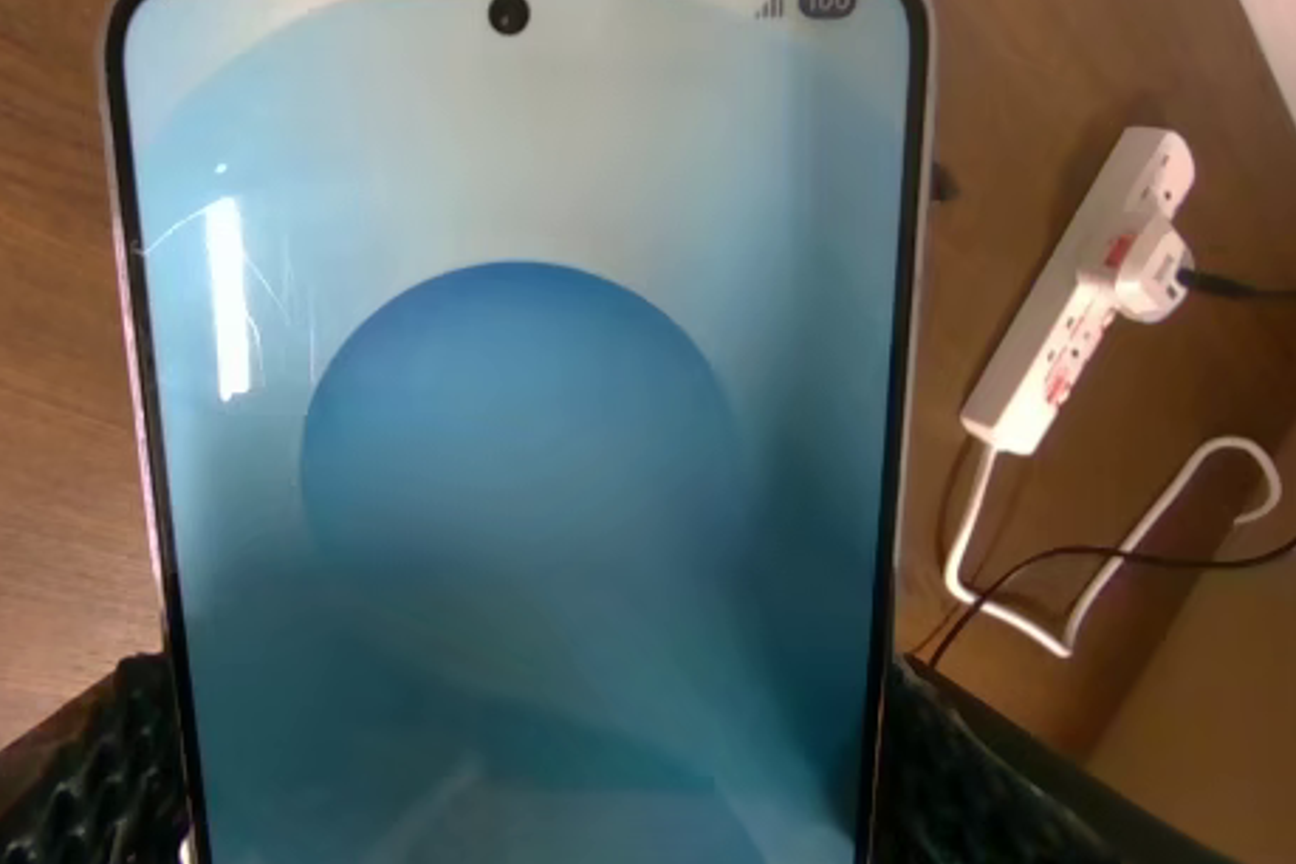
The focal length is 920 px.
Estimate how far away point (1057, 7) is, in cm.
47.7
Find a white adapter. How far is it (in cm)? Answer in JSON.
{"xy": [1119, 255], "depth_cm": 50.3}
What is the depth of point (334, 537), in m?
0.085
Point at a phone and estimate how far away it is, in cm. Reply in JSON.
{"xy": [518, 170], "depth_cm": 7.9}
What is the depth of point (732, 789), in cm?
9.0
